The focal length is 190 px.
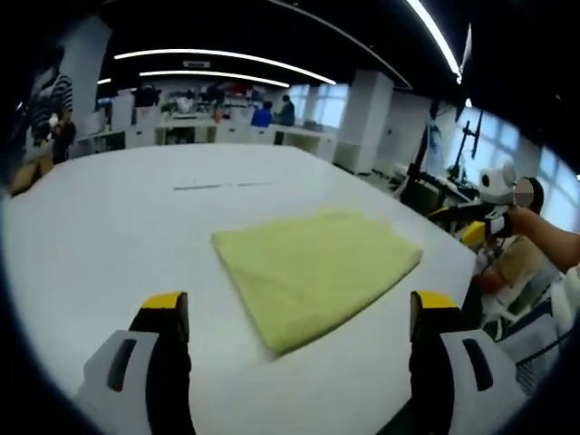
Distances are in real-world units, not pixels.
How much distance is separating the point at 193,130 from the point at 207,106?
53.45 inches

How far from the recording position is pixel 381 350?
0.557 ft

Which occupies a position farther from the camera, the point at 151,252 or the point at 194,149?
the point at 194,149

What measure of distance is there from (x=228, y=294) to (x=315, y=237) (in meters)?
0.195

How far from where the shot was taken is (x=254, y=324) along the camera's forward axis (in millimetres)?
182

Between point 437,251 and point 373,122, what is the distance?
4.332 meters

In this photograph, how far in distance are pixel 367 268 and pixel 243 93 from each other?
6420 mm

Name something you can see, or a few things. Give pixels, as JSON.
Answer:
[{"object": "white table", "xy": [109, 217]}]

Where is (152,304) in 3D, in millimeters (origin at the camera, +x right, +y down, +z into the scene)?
(-75, 47, 70)

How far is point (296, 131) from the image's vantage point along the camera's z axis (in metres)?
2.785

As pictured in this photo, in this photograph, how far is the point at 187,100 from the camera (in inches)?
169.37

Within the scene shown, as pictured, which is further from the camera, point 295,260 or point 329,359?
point 295,260

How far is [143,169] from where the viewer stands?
0.486 metres

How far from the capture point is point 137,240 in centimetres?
23.4

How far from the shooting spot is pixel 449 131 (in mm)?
3086

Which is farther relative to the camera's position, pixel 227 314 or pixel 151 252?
pixel 151 252

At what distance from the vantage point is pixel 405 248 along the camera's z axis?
1.254 feet

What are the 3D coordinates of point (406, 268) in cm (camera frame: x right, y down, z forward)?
(20.9, 10.6, 31.8)
